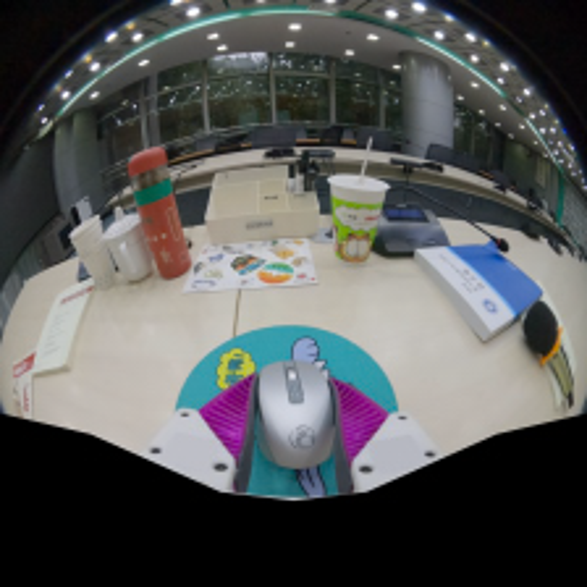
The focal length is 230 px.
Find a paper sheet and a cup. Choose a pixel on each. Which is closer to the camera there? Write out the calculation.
Paper sheet: at (279, 260), depth ≈ 38.7 cm
Cup: at (357, 200), depth ≈ 28.8 cm
Depths: 28.8 < 38.7
Closer: cup
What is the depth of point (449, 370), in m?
0.21
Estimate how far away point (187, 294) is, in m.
0.33
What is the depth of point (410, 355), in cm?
23.6
